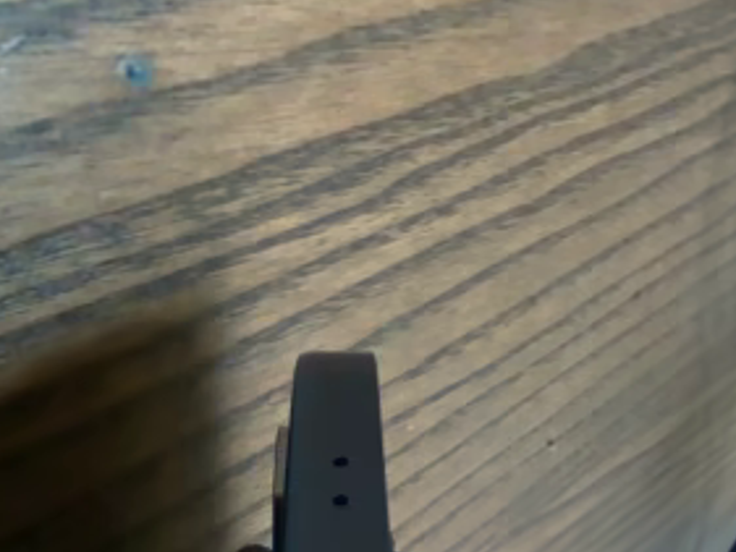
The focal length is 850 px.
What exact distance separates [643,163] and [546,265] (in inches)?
1.35

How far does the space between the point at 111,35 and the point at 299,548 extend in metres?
0.049

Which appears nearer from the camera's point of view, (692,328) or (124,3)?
(124,3)

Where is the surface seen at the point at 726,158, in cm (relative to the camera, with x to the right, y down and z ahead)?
(8.4, -2.8, 20.3)

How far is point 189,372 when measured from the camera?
99mm

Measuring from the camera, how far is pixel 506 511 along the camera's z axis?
17.6 centimetres

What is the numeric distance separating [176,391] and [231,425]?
0.011 m

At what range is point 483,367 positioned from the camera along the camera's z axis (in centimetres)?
15.0

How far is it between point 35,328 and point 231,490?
0.130 feet

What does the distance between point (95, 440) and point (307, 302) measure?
0.106 ft

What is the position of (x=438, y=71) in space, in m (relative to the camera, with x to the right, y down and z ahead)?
(0.009, -0.027, 0.115)

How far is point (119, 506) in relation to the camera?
3.82 inches

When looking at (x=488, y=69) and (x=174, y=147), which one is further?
(x=488, y=69)

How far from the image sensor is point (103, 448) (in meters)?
0.093

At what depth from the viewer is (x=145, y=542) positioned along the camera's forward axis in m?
0.102

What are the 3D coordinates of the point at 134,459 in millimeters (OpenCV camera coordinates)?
(-27, 21, 97)

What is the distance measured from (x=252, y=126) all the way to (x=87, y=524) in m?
0.048

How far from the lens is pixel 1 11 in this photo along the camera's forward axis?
0.071 metres

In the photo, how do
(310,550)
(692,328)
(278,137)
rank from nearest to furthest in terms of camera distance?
(310,550) → (278,137) → (692,328)

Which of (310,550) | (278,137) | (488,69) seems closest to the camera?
(310,550)

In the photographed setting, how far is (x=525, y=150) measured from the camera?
13.7 centimetres

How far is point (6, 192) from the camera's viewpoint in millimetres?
76

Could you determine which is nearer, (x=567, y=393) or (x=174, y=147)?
(x=174, y=147)
